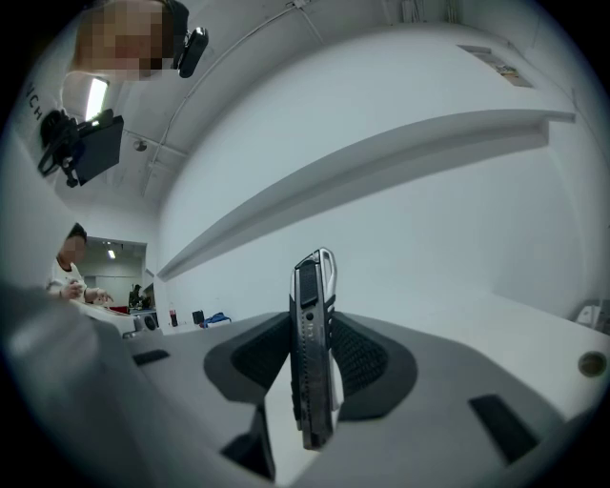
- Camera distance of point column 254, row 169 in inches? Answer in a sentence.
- The depth is 27.9 inches.
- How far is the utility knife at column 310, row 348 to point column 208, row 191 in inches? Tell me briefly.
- Close to 51.4 inches.
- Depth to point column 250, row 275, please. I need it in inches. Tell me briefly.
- About 33.8 inches from the camera.
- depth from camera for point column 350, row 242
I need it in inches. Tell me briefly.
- 22.6 inches or so.
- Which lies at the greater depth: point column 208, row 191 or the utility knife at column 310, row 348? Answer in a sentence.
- That would be point column 208, row 191.
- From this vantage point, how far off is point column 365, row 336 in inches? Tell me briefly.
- Looks like 2.5 inches.
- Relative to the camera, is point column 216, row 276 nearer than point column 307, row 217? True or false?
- False
